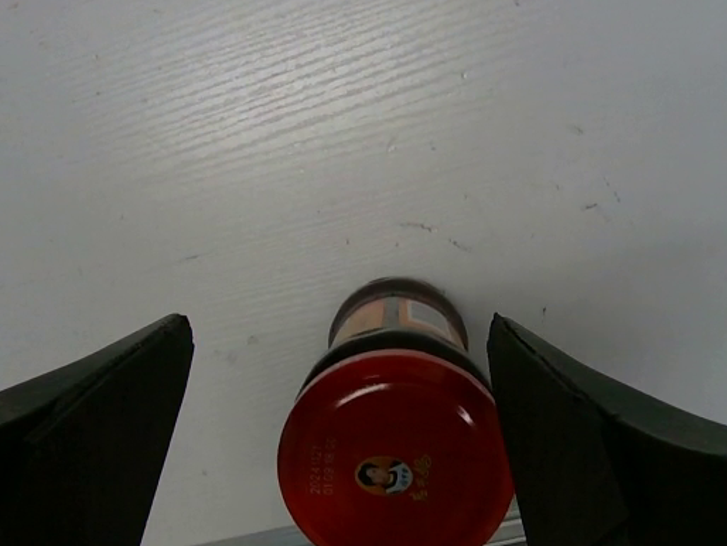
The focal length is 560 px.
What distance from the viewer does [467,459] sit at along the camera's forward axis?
147 millimetres

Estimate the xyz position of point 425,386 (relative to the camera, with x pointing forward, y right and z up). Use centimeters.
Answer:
(14.5, 1.6, -3.0)

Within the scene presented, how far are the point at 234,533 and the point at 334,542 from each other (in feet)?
0.59

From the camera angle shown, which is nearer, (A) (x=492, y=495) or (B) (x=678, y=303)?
(A) (x=492, y=495)

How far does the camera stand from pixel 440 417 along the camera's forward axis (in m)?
0.15

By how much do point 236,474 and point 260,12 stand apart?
23.9 cm

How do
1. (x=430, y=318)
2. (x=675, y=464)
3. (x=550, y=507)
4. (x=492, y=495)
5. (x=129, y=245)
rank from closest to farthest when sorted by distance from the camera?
(x=675, y=464) < (x=550, y=507) < (x=492, y=495) < (x=430, y=318) < (x=129, y=245)

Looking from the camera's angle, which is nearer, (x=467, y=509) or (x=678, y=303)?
(x=467, y=509)

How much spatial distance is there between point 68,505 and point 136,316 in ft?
0.71

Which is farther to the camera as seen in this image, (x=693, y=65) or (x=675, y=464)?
(x=693, y=65)

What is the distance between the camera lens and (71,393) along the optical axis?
90mm

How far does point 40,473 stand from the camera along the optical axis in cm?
8.0

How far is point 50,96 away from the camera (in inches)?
10.78

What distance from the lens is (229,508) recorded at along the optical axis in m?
0.31

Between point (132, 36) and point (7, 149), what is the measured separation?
8.8 centimetres

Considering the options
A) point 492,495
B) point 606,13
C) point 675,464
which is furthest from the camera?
point 606,13

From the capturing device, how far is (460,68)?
0.26 meters

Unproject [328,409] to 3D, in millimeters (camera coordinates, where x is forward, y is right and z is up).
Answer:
(148, -9, -36)

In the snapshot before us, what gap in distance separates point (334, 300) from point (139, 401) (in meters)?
0.17

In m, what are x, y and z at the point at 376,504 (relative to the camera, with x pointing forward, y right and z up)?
(0.152, 0.004, -0.064)

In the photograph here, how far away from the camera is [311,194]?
0.27 metres

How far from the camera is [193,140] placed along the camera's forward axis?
10.76 inches

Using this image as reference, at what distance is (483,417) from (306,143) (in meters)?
0.17
